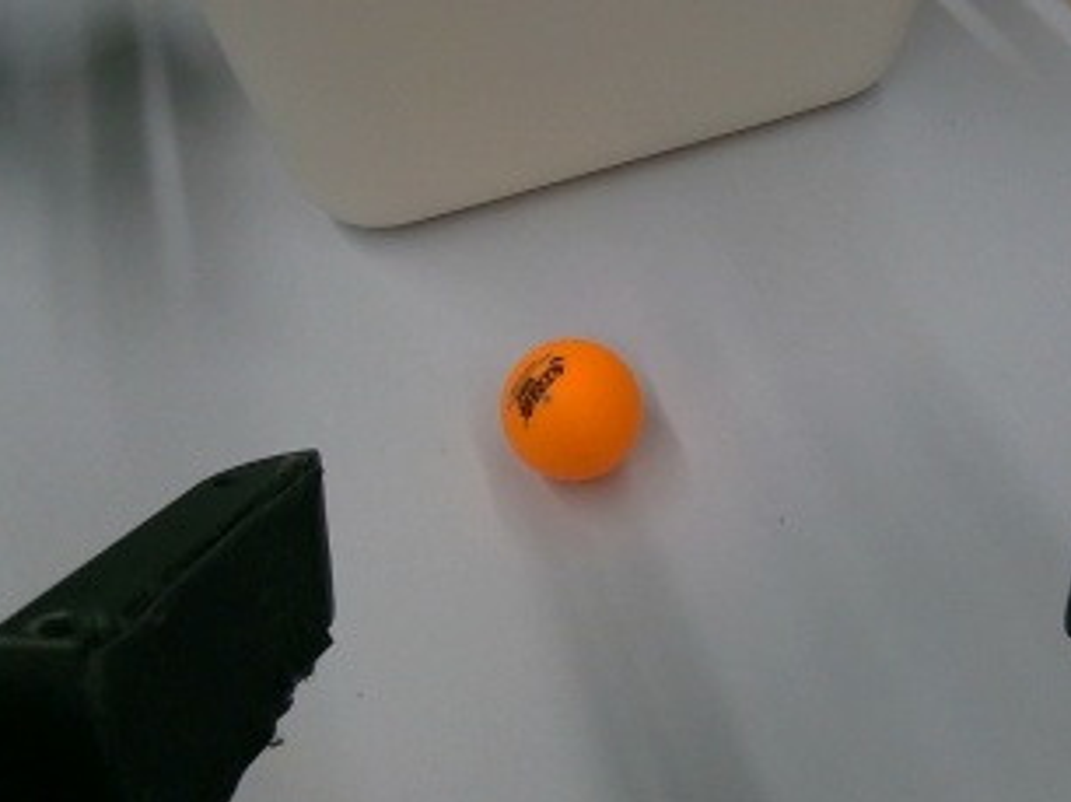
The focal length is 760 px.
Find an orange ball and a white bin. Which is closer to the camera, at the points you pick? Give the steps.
Orange ball: pixel (575, 401), depth: about 20.4 cm
White bin: pixel (439, 103), depth: about 23.4 cm
Depths: 20.4 < 23.4
Answer: orange ball
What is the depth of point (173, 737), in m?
0.062
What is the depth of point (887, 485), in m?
0.229
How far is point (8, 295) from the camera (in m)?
0.262
